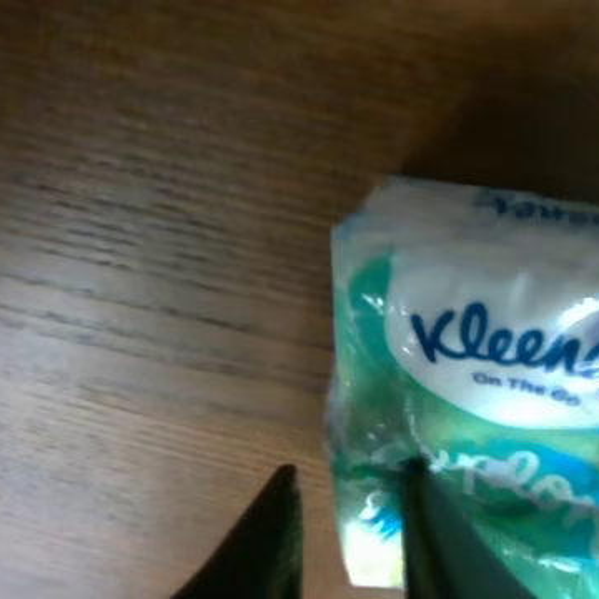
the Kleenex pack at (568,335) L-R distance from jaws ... Right: 3 centimeters.
